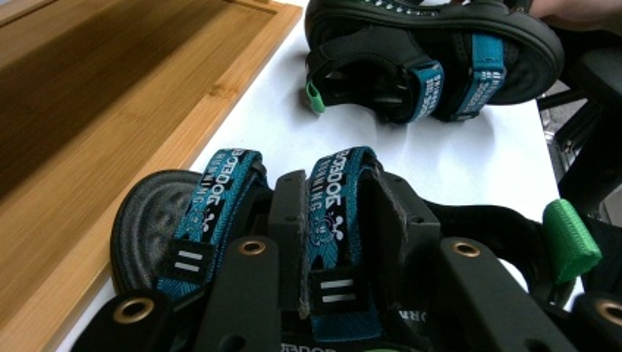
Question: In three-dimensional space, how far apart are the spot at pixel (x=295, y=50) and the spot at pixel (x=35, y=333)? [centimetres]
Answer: 26.9 centimetres.

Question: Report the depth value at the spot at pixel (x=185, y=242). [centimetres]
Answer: 9.3 centimetres.

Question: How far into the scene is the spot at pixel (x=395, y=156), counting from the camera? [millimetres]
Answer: 233 millimetres.

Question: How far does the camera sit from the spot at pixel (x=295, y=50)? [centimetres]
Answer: 30.0 centimetres.

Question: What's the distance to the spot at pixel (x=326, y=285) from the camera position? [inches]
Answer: 3.1 inches.

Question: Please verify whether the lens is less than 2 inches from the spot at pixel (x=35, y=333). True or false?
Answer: False.

